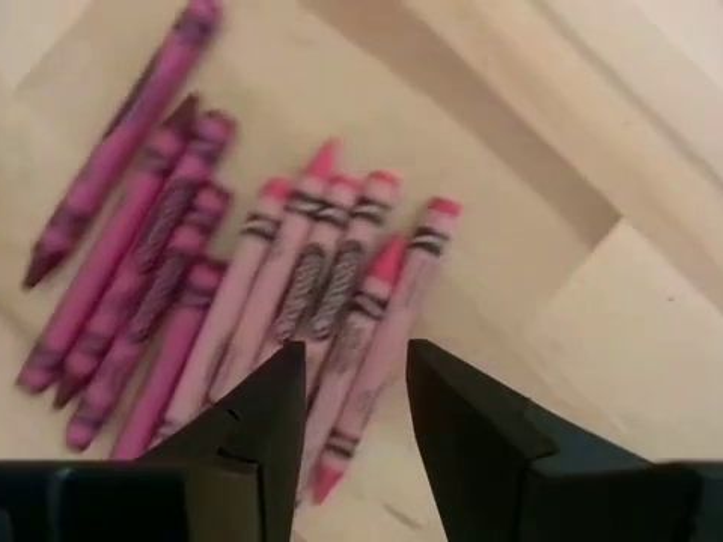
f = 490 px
Seen from the wrist camera, the pink marker at x=431, y=235 is offset from the fingertips by 0.021 metres to the right.
The distance from the fingertips to the pink crayon at x=136, y=435 is 0.068 metres.
The scene depth at the magenta crayon at x=214, y=127 is 0.131 metres.
Relative to the end effector, the magenta crayon at x=214, y=127 falls on the left.
